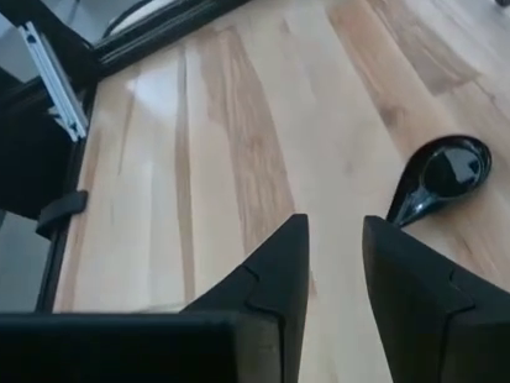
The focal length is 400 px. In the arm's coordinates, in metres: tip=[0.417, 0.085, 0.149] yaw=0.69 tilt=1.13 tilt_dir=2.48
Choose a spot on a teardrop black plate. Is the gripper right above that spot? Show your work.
Teardrop black plate: pixel (447, 168)
Spot straight below the gripper: (434, 366)
Gap right in the image ≈ 0.035 m
Gap up in the image ≈ 0.112 m
Image right, in the arm's axes = (cos(yaw), sin(yaw)) = (cos(0.69), sin(0.69)) = (0.771, 0.637)
Image up, in the arm's axes = (-sin(yaw), cos(yaw)) = (-0.637, 0.771)
Move = gap right × image right + gap up × image up = 0.035 × (0.771, 0.637) + 0.112 × (-0.637, 0.771) = (-0.044, 0.109) m
New position = tip + move = (0.417, 0.085) + (-0.044, 0.109) = (0.373, 0.194) m
Distance to move = √((-0.044)² + 0.109²) = 0.118 m
Lined up (within 0.02 m)? 0.118 ≥ 0.02, so no
